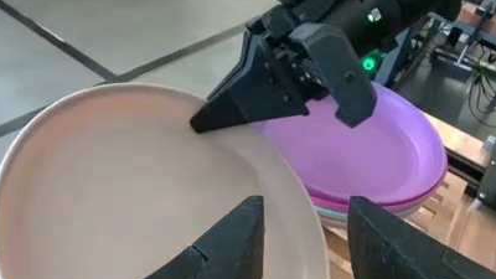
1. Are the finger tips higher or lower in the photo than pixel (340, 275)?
higher
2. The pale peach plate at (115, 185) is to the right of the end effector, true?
nope
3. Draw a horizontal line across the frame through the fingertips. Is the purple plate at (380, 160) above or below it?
above
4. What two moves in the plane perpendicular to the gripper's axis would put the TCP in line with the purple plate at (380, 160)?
right 0.088 metres, down 0.087 metres
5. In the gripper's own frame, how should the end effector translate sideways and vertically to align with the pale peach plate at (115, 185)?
left 0.101 metres, down 0.045 metres
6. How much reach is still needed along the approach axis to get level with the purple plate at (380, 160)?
0.254 metres
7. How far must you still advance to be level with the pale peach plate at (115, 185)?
0.111 metres
